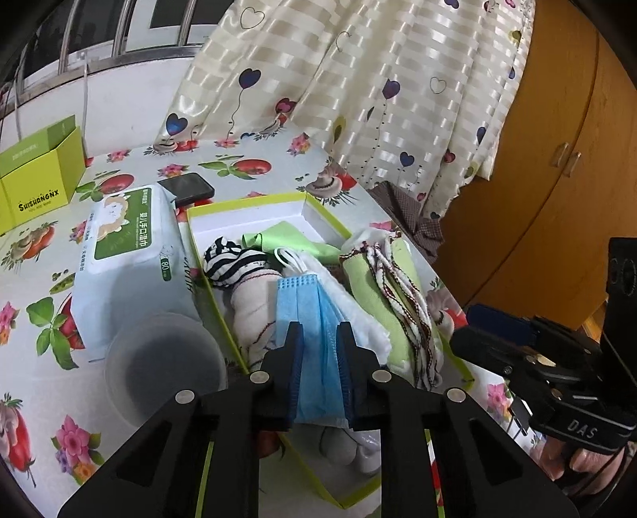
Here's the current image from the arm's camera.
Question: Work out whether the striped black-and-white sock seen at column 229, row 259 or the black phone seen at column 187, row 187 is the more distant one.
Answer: The black phone.

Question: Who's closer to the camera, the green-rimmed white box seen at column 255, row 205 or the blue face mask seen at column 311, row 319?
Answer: The blue face mask.

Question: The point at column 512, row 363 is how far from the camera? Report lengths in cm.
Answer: 8.7cm.

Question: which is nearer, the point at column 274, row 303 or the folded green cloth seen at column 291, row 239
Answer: The point at column 274, row 303.

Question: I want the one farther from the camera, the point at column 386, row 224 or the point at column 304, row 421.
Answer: The point at column 386, row 224.

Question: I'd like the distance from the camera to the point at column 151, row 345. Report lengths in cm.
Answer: 10.5cm.

